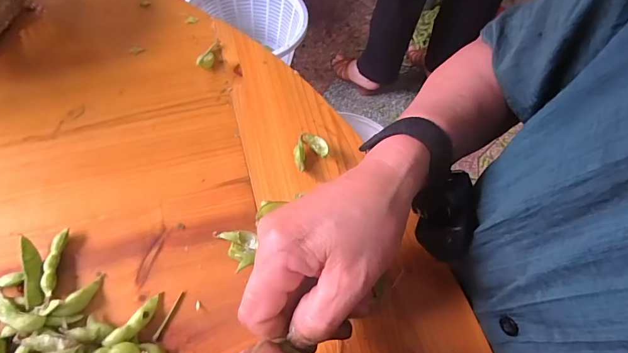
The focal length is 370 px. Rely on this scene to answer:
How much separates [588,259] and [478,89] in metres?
0.14

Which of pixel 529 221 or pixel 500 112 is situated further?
pixel 500 112

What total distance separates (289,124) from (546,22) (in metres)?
0.21

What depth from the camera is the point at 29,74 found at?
350mm

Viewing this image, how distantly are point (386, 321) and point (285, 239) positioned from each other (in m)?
0.12

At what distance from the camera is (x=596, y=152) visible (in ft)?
0.59

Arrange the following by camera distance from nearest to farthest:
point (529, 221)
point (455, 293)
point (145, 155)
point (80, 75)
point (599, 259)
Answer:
point (599, 259)
point (529, 221)
point (455, 293)
point (145, 155)
point (80, 75)

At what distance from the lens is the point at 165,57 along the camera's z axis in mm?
369

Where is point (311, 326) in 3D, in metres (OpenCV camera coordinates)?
(-0.001, 0.079, 0.191)

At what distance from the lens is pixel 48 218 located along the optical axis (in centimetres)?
28.3

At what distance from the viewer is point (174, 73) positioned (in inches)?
14.16

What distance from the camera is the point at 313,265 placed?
0.20 m

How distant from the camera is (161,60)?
0.37 meters

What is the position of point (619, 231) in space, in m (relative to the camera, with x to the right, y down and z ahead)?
(0.142, 0.026, 0.171)

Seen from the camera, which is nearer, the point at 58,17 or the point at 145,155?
the point at 145,155

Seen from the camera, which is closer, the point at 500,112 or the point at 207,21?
the point at 500,112

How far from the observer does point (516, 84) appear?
27.2 cm

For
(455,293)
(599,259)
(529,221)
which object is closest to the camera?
(599,259)

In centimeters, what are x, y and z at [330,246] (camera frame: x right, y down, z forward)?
(0.9, 3.6, 19.0)

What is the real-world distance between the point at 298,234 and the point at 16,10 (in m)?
0.39

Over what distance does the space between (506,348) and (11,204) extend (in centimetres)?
37.9

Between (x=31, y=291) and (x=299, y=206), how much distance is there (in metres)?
0.20

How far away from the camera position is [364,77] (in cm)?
127.7
